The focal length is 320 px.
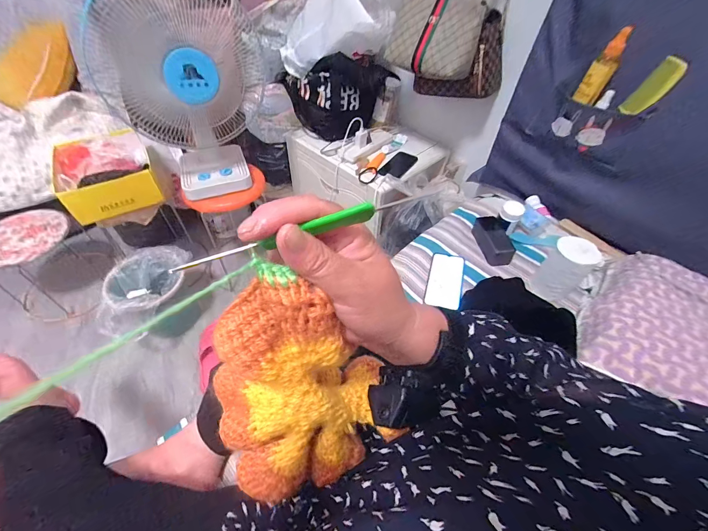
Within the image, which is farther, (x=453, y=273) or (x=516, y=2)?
(x=516, y=2)

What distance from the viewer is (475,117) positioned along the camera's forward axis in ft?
4.03

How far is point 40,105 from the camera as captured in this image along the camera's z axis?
5.029 feet

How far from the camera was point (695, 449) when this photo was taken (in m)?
0.17

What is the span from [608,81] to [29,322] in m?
2.04

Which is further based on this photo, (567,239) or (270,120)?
(270,120)

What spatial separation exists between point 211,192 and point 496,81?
39.70 inches

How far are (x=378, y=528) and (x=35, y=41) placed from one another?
2.45 meters

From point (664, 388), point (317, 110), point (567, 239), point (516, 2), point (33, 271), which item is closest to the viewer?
point (664, 388)

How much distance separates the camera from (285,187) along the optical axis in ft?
5.02

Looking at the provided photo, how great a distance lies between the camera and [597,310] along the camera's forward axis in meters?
0.63

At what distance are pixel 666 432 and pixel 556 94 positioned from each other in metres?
0.88

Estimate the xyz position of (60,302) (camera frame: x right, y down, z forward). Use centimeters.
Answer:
(-118.9, 15.1, 130.1)

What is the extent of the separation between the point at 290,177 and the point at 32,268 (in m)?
1.15

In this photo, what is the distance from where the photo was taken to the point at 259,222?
0.505 feet

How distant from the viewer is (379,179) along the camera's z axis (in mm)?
1083

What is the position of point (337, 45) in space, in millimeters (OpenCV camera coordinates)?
(-57, -742, 1085)

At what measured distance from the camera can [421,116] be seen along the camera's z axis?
4.433ft

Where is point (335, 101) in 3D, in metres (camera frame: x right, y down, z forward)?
(-0.066, -0.596, 1.169)

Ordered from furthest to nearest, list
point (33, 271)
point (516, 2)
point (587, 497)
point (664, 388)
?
point (33, 271) → point (516, 2) → point (664, 388) → point (587, 497)

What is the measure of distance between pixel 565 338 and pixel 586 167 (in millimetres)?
548

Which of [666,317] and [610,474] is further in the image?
[666,317]

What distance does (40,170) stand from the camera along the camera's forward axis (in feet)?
4.49
